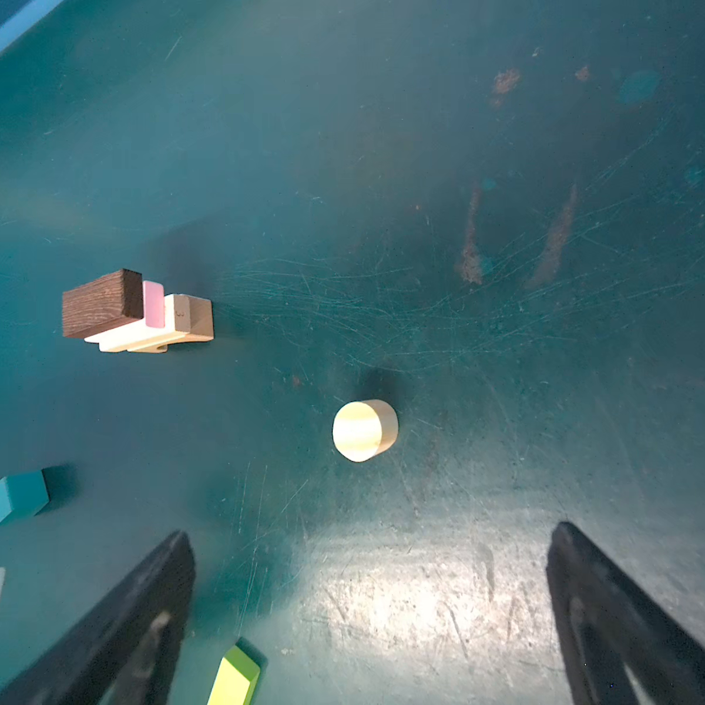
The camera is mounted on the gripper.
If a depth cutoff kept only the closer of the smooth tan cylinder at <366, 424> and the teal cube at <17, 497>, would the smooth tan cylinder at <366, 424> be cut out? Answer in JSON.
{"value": "no"}

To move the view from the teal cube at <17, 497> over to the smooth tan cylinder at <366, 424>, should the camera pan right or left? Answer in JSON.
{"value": "right"}

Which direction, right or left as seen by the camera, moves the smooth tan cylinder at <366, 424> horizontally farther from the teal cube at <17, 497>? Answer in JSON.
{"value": "right"}

